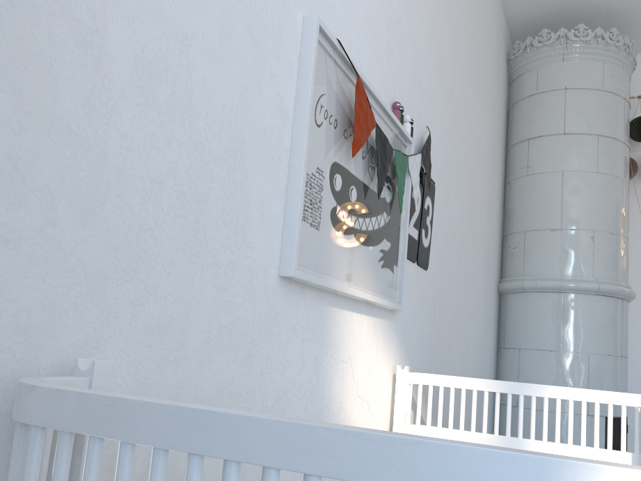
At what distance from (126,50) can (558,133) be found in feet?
10.5

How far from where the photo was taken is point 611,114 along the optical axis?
3.50 meters

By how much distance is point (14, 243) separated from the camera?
59 centimetres

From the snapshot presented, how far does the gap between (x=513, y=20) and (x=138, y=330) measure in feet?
12.0

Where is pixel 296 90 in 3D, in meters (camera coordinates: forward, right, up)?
(1.14, -0.04, 0.27)

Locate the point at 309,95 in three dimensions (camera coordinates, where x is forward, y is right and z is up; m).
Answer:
(1.13, -0.02, 0.26)

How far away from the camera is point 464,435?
1680 millimetres

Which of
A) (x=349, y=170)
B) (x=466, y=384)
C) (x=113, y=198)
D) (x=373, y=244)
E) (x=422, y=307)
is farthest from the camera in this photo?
(x=422, y=307)

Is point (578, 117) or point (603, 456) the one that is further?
point (578, 117)

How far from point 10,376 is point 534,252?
3.22m

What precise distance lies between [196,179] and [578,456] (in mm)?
1259

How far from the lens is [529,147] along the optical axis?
359 cm

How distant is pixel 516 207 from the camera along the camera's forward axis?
3611 millimetres

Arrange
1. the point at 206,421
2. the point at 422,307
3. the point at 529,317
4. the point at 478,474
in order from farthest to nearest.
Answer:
the point at 529,317, the point at 422,307, the point at 206,421, the point at 478,474

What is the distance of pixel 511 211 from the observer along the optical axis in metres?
3.65

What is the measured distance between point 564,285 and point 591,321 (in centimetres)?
24

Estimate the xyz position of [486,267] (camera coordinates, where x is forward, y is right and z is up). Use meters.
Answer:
(3.24, 0.87, -0.14)

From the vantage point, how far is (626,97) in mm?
3590

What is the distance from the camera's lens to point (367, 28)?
1.49 meters

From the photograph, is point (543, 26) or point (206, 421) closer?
point (206, 421)

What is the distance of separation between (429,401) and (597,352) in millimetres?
1904

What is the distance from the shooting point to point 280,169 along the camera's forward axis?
1088 millimetres

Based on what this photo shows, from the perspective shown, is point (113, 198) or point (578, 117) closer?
point (113, 198)
